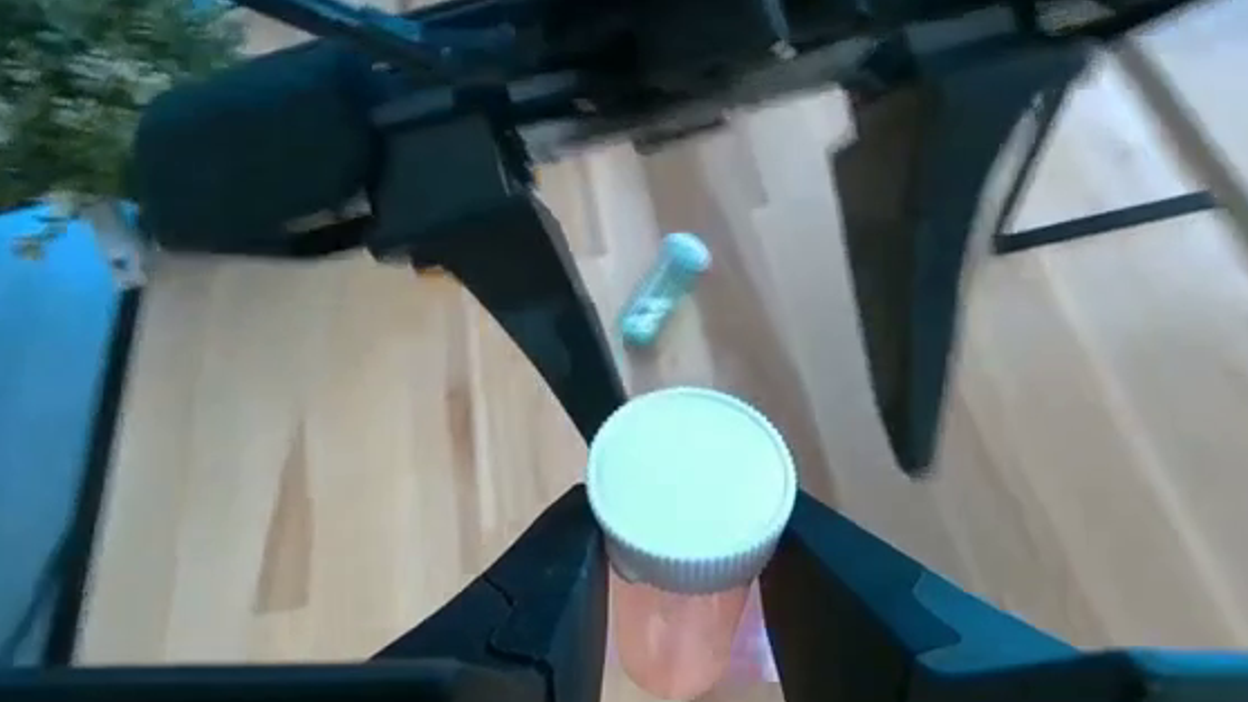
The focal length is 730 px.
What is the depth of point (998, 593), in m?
0.313
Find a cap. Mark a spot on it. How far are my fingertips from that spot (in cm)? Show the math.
Where the fingertips would meet: pixel (690, 511), depth: about 10.9 cm
Cap: pixel (691, 483), depth: about 8.4 cm
Ahead = object depth - fingertip depth = 8.4 - 10.9 = -2.5 cm
Right of the fingertips: about -0.2 cm
Down from the fingertips: about -0.7 cm
Straight-line distance = sqrt(ahead^2 + right^2 + down^2) = sqrt((-2.5)^2 + (-0.2)^2 + (-0.7)^2) = 2.6 cm
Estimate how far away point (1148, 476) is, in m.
0.322
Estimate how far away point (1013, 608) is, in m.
0.309
